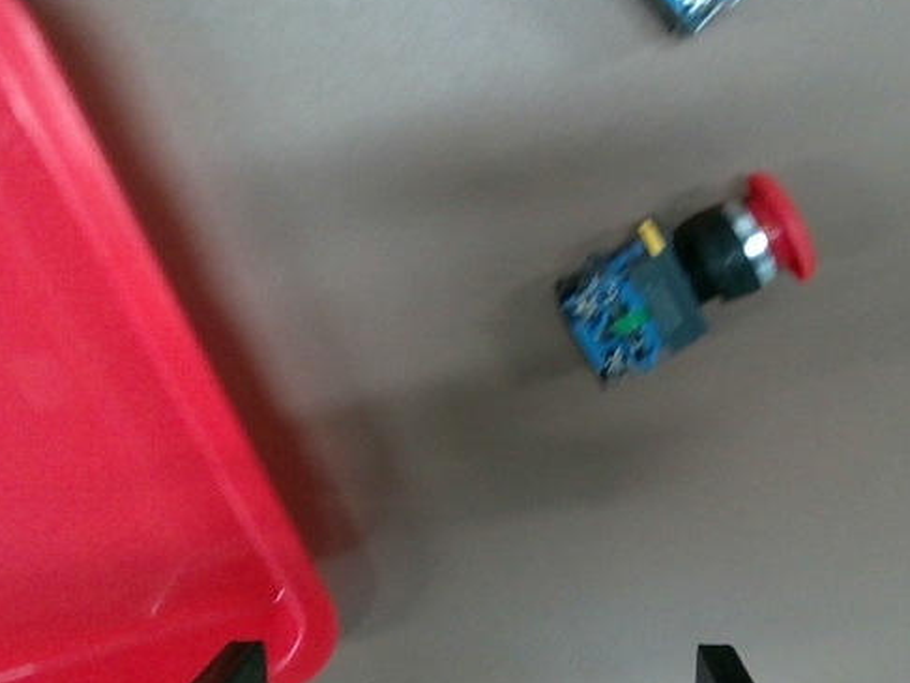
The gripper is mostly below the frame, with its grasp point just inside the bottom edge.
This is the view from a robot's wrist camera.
With respect to the gripper, is the red tray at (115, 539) located on the left or on the right? left
How far into the scene is the red tray, counting from the camera? Report lengths in cm. Number only. 27.7
